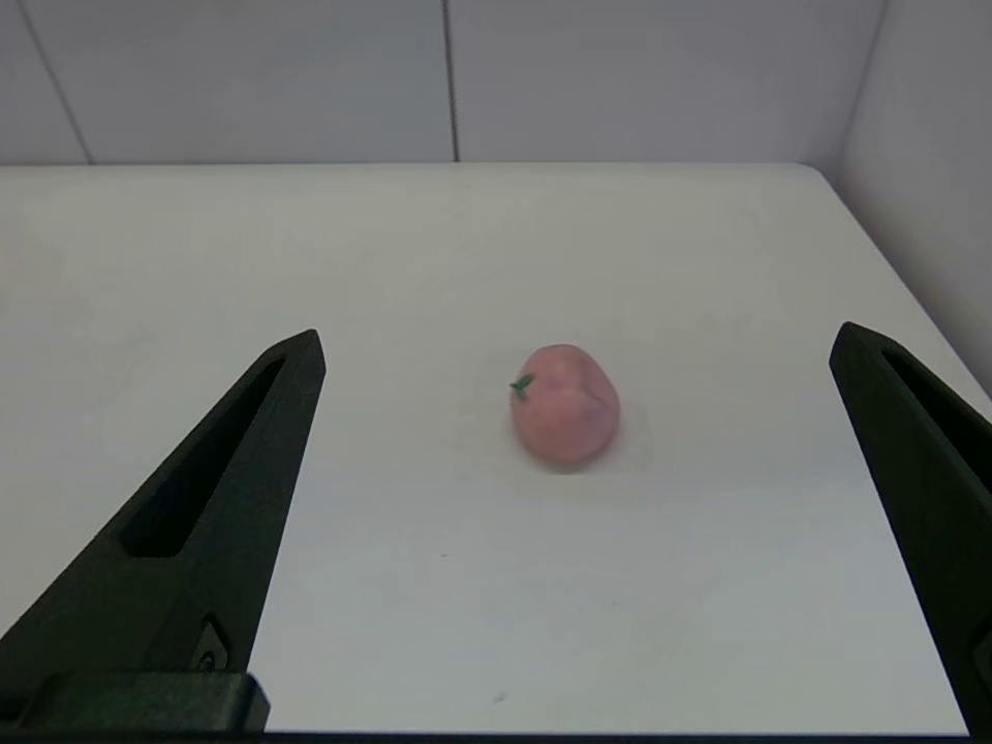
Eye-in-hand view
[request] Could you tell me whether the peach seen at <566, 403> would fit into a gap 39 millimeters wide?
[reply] no
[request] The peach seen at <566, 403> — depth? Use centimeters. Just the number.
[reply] 43.9
